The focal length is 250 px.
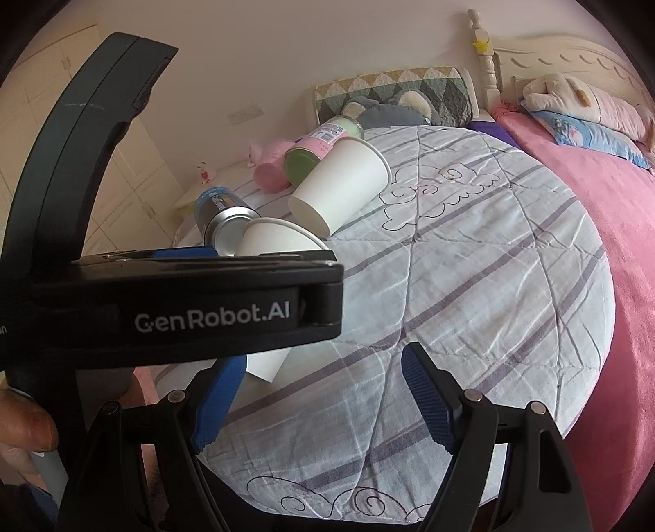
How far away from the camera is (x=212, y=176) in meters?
1.48

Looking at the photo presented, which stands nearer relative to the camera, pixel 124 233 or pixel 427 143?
pixel 427 143

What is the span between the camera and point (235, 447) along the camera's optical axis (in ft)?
0.42

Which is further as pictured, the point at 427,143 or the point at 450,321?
the point at 427,143

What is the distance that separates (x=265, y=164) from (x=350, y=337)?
269 mm

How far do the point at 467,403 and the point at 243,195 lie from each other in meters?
0.40

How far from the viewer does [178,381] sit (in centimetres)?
17.6

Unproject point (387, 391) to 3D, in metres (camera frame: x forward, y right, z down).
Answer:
(0.125, 0.035, 0.060)

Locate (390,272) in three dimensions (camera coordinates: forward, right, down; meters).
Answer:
(0.183, 0.050, -0.006)

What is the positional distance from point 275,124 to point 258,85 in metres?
0.26

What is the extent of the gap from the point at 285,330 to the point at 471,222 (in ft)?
0.64

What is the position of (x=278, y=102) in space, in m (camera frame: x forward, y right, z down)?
(1.105, -0.236, -0.961)

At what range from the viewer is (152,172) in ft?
5.01

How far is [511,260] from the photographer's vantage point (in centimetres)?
14.7

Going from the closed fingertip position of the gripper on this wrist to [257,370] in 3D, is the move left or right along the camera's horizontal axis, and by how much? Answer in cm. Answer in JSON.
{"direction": "left", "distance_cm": 3.9}

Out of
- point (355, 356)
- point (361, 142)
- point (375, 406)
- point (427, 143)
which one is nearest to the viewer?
point (375, 406)

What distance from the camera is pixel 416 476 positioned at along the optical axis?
0.09 m

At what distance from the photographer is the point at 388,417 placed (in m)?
0.12

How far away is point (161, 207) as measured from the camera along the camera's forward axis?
5.398 feet

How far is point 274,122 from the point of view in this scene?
1206 mm

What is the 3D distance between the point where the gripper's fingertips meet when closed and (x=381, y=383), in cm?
3.7

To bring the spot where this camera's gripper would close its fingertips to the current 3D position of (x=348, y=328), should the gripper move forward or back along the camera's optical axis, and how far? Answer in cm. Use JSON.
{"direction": "forward", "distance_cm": 3.4}

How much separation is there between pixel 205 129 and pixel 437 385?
182.9 cm

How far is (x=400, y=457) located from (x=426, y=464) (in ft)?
0.05

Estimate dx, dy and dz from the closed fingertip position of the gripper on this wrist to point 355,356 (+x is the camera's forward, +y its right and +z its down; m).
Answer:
(0.018, 0.019, 0.009)

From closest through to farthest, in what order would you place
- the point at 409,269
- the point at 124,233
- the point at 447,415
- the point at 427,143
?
the point at 447,415 → the point at 409,269 → the point at 427,143 → the point at 124,233

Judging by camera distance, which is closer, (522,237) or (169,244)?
(522,237)
